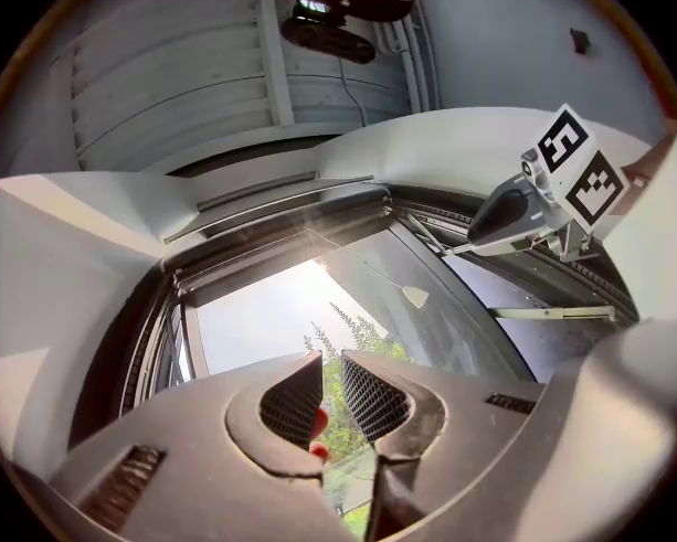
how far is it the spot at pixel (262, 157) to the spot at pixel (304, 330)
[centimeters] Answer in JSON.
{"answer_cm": 100.9}
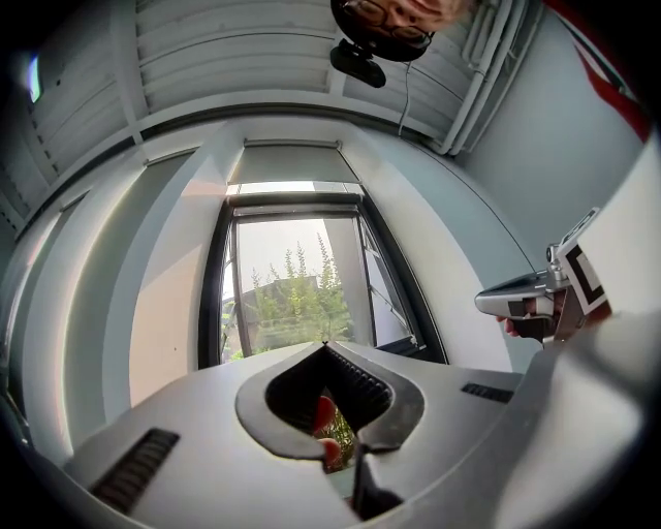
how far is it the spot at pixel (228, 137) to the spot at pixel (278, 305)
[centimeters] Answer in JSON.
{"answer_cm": 93.7}
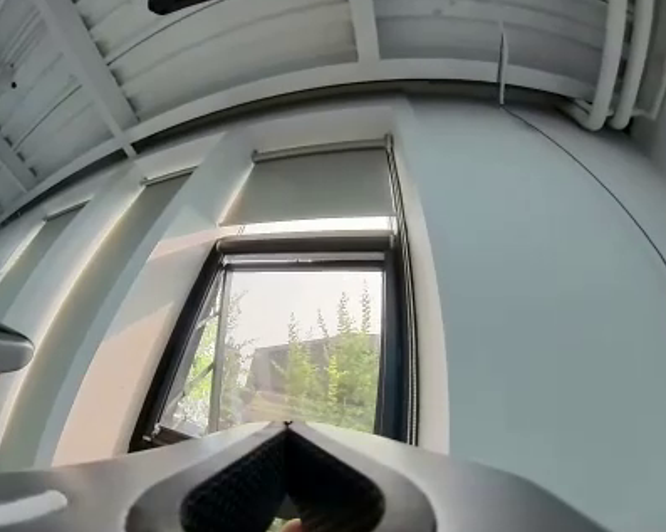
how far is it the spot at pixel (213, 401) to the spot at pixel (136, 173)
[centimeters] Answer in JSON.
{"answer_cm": 165.4}
